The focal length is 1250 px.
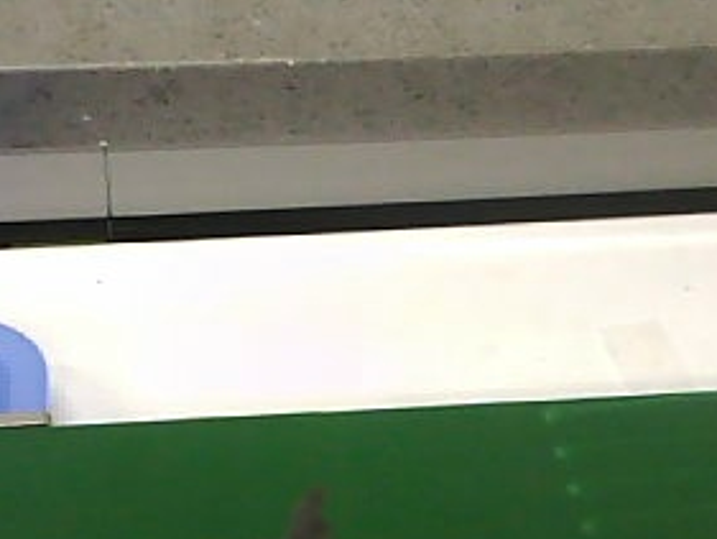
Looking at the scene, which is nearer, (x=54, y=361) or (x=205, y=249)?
(x=54, y=361)

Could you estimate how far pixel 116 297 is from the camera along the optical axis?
0.553 meters

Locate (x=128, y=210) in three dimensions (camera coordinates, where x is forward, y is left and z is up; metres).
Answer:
(0.588, 0.109, 0.028)

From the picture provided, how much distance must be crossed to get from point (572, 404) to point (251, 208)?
0.225m

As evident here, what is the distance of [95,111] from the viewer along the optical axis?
1.752 ft

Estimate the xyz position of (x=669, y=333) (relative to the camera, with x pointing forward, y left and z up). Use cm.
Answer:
(56.0, -13.6, -2.8)

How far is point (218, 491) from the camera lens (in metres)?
0.384

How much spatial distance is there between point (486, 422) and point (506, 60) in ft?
0.651

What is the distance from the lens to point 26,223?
1.917 ft

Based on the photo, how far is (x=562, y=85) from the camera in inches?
22.40

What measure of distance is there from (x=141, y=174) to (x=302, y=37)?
0.097m

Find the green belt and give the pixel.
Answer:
(233, 535)

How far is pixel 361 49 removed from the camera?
546 millimetres

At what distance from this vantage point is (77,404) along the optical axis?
49.9cm

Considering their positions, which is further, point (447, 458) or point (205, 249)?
point (205, 249)

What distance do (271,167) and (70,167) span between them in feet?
0.301

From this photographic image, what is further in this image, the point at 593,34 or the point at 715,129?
the point at 715,129

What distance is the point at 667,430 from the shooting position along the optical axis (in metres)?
0.420
